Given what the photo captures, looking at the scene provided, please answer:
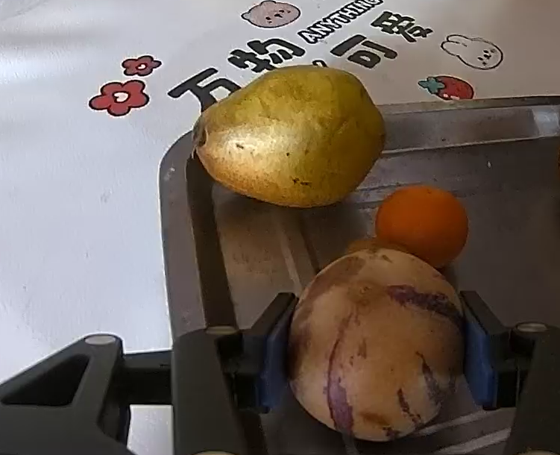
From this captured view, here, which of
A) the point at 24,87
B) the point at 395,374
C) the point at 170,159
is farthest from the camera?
the point at 24,87

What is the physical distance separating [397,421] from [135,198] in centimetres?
15.1

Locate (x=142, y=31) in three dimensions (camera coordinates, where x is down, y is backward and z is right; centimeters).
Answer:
(-11.7, -31.9, -8.8)

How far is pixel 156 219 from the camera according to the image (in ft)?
0.726

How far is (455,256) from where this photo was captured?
19.2 centimetres

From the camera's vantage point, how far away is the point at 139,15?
1.088 ft

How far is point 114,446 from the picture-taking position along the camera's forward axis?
0.068m

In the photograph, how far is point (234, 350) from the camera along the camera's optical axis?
0.111 metres

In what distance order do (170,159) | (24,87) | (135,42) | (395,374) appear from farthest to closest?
(135,42) → (24,87) → (170,159) → (395,374)

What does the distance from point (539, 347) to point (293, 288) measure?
0.376ft

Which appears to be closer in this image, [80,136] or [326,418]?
[326,418]

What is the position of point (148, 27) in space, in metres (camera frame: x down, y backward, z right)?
(-0.121, -0.321, -0.085)

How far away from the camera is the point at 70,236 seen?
8.43 inches

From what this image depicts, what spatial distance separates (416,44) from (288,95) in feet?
0.560

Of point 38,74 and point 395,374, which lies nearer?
point 395,374

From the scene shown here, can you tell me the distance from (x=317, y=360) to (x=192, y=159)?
123 millimetres

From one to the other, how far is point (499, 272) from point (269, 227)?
93mm

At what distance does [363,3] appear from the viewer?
14.21 inches

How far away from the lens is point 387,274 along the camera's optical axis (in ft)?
0.420

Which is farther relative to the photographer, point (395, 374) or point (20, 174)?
point (20, 174)

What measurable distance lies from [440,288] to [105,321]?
0.119 metres

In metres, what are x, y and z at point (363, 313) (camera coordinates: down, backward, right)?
(0.019, -0.122, 0.018)

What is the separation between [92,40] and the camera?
12.19 inches
